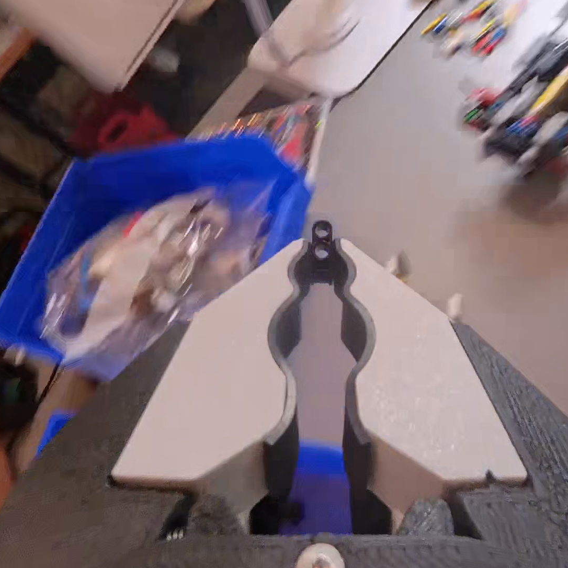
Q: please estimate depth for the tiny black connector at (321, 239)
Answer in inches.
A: 5.4
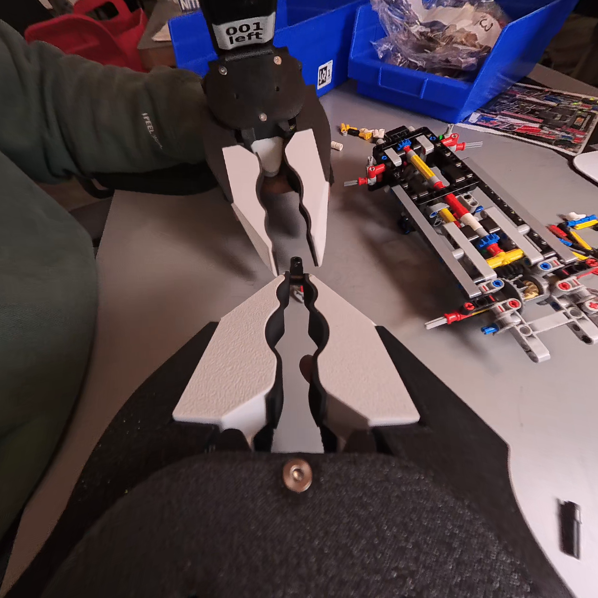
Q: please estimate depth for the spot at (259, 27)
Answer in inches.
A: 6.2
